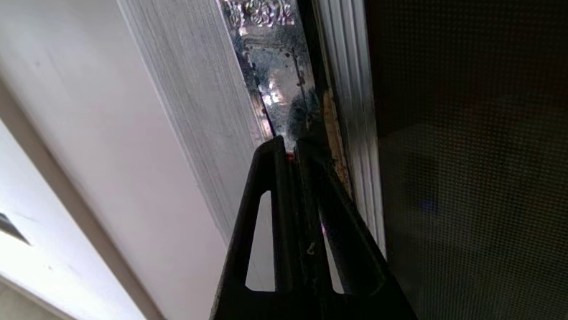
Query: Distance from point 203,275 to point 53,308?
1: 186.0 centimeters
2: 126.9 centimeters
3: 86.6 centimeters
4: 59.1 centimeters
Result: 2: 126.9 centimeters
Query: Is the distance from the camera to point 115,216 smaller than the distance from the camera to point 53,308?
1: No
2: Yes
Result: 2: Yes
Query: At what distance from the camera does point 203,275 appear?
1: 54.6 centimeters
2: 83.3 centimeters
Result: 2: 83.3 centimeters
Query: Are the camera and point 47,282 separated by more than 70 centimeters?
1: No
2: Yes
Result: 2: Yes
